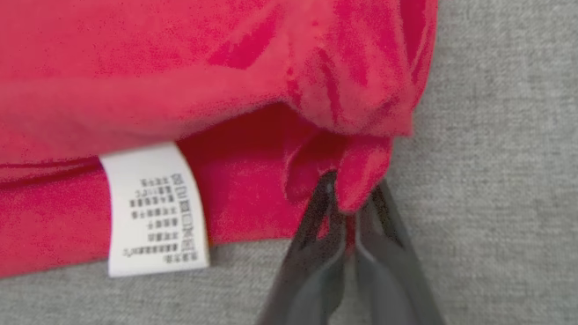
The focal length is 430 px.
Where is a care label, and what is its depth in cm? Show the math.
Position in the image: (156, 210)
Opposite edges: (147, 148), (160, 272)
Apparent size = √((160 − 147)² + (272 − 148)²) = 125 px
Real size ≈ 3.0 cm
Distance from the camera = focal length × real size ÷ apparent size = 430 × 3.0 ÷ 125 = 10.3 cm
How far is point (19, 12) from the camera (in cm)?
15.7
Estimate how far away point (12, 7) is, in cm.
15.9
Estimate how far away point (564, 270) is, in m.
0.08
